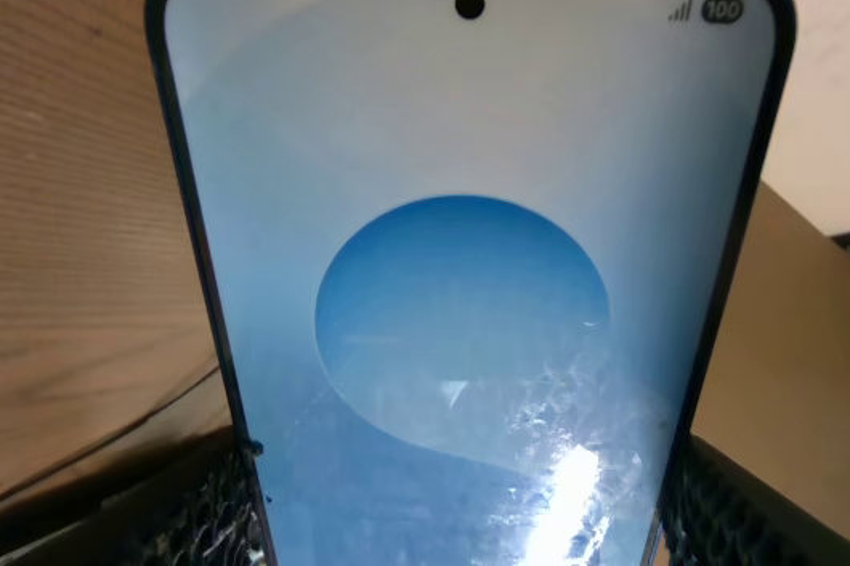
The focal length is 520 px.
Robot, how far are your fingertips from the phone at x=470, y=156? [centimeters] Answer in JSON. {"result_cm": 5.6}
